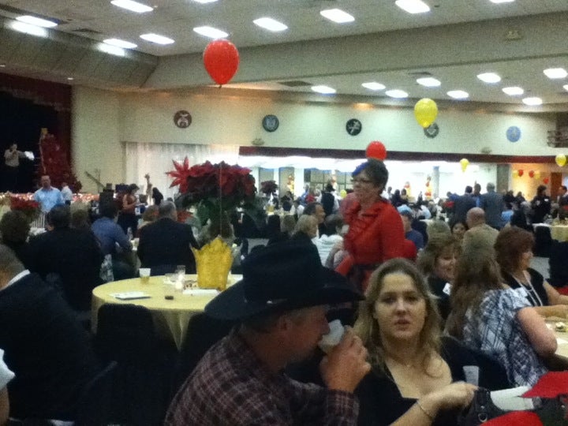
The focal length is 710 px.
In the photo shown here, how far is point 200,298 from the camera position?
4.91 metres

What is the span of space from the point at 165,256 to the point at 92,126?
12.1 meters

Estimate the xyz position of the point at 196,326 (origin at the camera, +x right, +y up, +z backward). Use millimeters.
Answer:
(-471, -616, -3854)

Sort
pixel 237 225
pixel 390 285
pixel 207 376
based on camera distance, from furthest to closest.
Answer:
1. pixel 237 225
2. pixel 390 285
3. pixel 207 376

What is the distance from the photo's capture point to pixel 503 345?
3.19 m

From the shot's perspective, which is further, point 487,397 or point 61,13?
point 61,13

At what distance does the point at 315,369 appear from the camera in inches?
83.4

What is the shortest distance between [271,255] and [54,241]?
14.6 feet

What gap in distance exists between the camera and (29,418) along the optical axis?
2.98m

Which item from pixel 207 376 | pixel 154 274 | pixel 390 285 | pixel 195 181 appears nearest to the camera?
pixel 207 376

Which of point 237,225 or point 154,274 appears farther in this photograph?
point 237,225

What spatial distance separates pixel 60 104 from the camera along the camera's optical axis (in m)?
16.9

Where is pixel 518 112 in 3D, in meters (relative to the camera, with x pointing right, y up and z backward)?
(7.56, 3.24, -22.97)

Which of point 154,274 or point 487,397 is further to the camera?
point 154,274

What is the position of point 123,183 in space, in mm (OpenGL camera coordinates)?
(-4159, 766, -18469)

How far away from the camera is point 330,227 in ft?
27.3

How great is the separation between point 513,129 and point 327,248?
1768 cm

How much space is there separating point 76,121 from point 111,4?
6292 millimetres

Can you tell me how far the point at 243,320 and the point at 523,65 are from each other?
1514 cm

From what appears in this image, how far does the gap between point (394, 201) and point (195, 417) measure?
14.7 metres

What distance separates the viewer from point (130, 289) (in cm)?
527

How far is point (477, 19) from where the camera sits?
1252 cm

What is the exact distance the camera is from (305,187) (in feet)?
70.5
